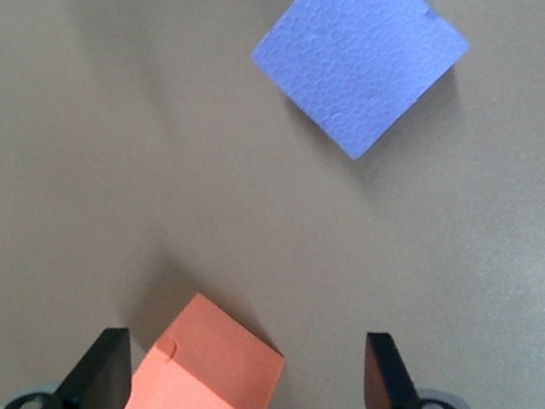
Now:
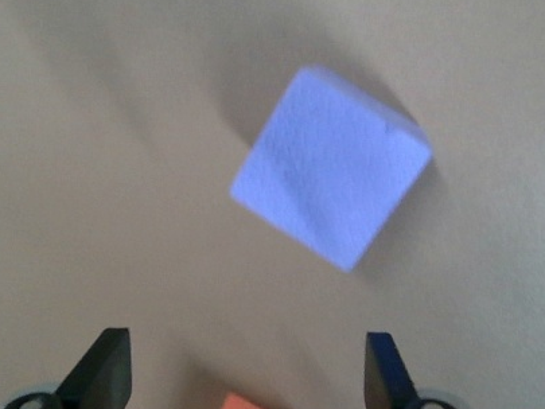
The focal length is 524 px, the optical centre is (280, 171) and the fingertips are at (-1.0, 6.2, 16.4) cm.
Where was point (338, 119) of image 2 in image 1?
out of view
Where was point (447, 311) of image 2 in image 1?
[436, 241]
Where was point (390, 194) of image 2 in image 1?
[419, 83]
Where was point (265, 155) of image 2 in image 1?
[293, 25]
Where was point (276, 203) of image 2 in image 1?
[295, 78]
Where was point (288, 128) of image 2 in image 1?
out of view
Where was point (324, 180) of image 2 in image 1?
[351, 59]
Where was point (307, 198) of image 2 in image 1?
[329, 76]
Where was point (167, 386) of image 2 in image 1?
[135, 277]
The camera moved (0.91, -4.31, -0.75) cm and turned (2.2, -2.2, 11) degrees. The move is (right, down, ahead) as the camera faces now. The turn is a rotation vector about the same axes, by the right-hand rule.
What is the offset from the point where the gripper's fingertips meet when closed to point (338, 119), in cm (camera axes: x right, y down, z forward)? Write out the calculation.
In image 1: out of view, so can't triangulate
Depth ≈ 19.7 cm
Right of the camera = (x − centre x) × depth ÷ focal length = (338 − 280) × 19.7 ÷ 524 = 2.2 cm
Down from the camera = (y − centre y) × depth ÷ focal length = (119 − 171) × 19.7 ÷ 524 = -2.0 cm
From the fingertips = (right, down, depth) − fingertips = (2.2, -2.0, 19.7) − (-1.0, 6.2, 16.4) = (3.2, -8.2, 3.3) cm
Between the fingers? no
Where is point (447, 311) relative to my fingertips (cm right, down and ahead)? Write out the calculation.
In image 1: (436, 241)
Lens distortion: small
Corrected for the turn = (436, 241) rotated by (-2.2, 2.2, -11) degrees = (472, 229)
Disparity in y = 229 − 311 = -82 px
Pixels from centre = 229 − 171 = 58 px
Depth = (focal length × move down − pixels from centre × move ahead) ÷ disparity = (524 × (-4.31) − 58 × (-0.75)) ÷ (-82) = (-2258.44 − (-43.5)) ÷ (-82) = -2214.94 ÷ (-82) = 27.0 cm
Right of the camera = (x − centre x) × depth ÷ focal length = (447 − 280) × 27.0 ÷ 524 = 8.6 cm
Down from the camera = (y − centre y) × depth ÷ focal length = (311 − 171) × 27.0 ÷ 524 = 7.2 cm
From the fingertips = (right, down, depth) − fingertips = (8.6, 7.2, 27.0) − (-1.0, 6.2, 16.4) = (9.6, 1.0, 10.6) cm
Between the fingers? no
